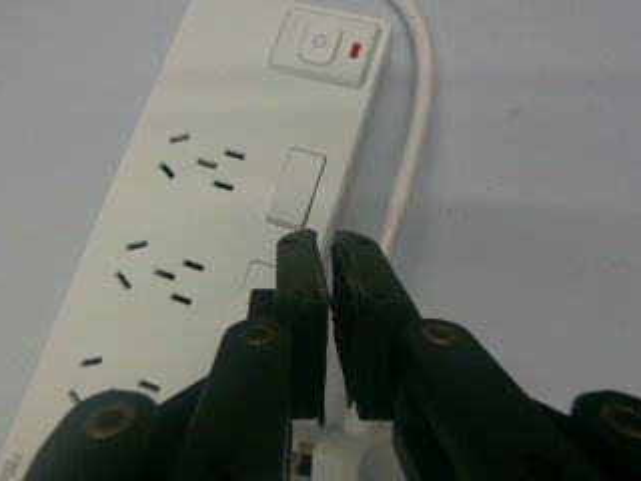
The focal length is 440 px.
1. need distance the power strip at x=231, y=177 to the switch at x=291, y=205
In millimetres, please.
approximately 25 millimetres
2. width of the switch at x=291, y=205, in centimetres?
approximately 1.3 centimetres
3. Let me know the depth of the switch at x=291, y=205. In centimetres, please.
approximately 15.4 centimetres
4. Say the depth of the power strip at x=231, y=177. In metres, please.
approximately 0.161 metres
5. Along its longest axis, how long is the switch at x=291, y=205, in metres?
approximately 0.028 metres
